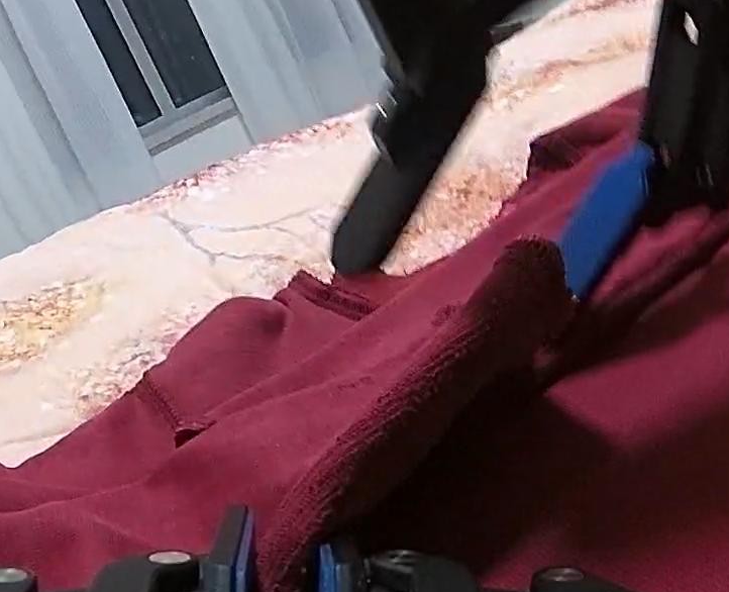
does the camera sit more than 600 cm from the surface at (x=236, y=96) no
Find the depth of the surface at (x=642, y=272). About 21.4 cm from the camera.
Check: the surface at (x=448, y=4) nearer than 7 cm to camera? no
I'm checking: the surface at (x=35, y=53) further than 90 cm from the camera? yes
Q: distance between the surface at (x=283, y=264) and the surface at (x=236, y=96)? That's roughly 231.5 cm.
